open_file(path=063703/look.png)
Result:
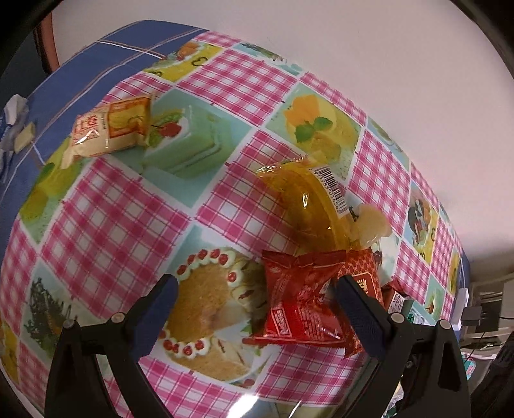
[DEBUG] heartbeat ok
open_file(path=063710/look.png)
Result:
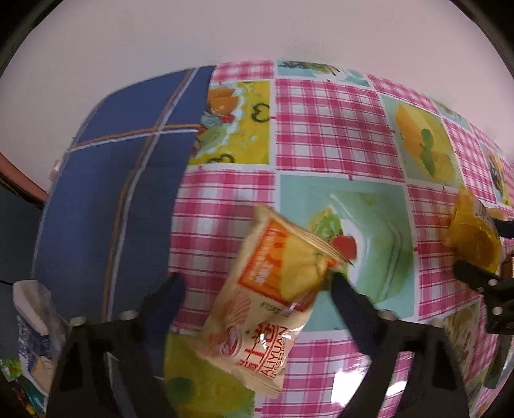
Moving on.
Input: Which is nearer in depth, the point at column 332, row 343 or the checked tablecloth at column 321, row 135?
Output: point at column 332, row 343
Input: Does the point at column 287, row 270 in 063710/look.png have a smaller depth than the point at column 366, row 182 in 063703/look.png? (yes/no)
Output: yes
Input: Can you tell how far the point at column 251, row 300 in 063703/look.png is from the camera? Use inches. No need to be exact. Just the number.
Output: 6
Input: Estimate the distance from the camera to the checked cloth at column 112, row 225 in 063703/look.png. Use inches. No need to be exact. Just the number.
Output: 5
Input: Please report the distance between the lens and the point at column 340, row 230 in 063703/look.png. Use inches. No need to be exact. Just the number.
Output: 6
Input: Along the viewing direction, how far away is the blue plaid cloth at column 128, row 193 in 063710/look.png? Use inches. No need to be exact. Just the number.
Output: 6
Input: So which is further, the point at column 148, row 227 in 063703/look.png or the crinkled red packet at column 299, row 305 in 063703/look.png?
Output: point at column 148, row 227 in 063703/look.png
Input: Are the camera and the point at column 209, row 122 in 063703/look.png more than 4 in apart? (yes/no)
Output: yes
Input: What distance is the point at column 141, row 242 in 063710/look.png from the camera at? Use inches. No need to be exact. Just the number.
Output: 5
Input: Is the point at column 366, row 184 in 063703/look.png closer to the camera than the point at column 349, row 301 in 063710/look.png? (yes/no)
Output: no
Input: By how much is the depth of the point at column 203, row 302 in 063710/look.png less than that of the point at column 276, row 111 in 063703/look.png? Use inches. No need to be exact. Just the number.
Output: 4
